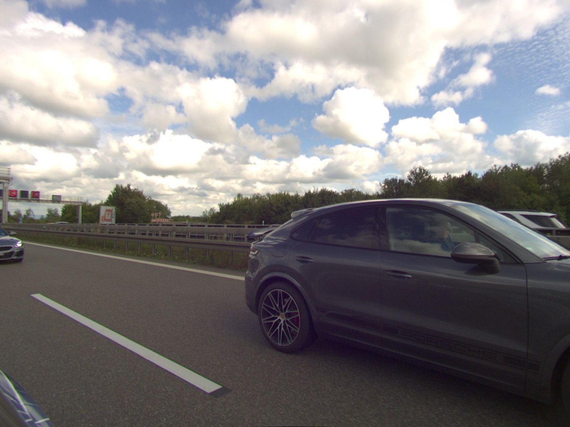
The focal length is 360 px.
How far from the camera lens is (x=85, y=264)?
40.0 feet

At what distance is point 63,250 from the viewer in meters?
18.5

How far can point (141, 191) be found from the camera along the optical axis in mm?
79870

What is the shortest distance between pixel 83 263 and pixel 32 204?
262 ft

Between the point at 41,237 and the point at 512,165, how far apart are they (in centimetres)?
8131

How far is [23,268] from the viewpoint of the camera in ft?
37.7

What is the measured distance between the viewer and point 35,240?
92.0 ft

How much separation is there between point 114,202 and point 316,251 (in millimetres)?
83446

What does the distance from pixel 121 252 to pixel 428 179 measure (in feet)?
149

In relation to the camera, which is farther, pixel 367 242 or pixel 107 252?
pixel 107 252

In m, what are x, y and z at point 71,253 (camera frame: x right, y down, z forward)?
(-9.74, 1.78, 16.52)

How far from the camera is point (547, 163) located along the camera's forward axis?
67.4m

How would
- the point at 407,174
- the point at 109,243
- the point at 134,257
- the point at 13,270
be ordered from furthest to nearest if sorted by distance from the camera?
1. the point at 407,174
2. the point at 109,243
3. the point at 134,257
4. the point at 13,270

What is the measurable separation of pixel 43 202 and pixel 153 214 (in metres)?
23.2

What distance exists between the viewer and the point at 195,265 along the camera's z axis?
1195 cm

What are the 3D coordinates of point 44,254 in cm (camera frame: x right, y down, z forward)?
(-1063, 179, 1610)

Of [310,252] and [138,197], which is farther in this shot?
[138,197]

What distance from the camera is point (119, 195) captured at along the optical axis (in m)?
76.0

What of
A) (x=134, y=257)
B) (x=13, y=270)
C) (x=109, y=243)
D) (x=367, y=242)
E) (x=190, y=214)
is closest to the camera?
(x=367, y=242)

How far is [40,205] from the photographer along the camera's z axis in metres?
78.2

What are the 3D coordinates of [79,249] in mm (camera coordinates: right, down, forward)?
(-10748, 1857, 19016)

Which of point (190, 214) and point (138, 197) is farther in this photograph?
point (138, 197)

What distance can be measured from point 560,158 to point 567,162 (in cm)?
137
